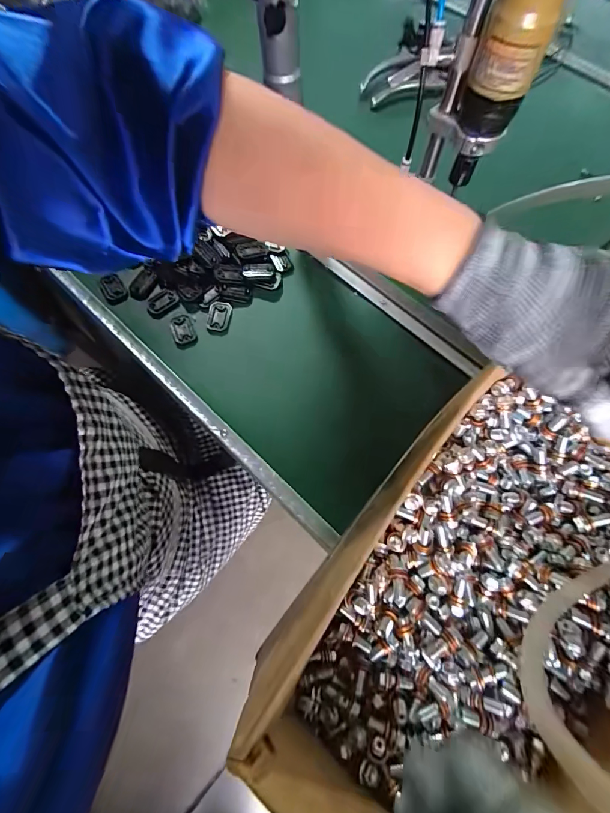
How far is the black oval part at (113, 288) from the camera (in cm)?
47.3
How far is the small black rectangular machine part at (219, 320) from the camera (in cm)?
46.3
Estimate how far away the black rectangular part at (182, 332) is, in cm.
45.7
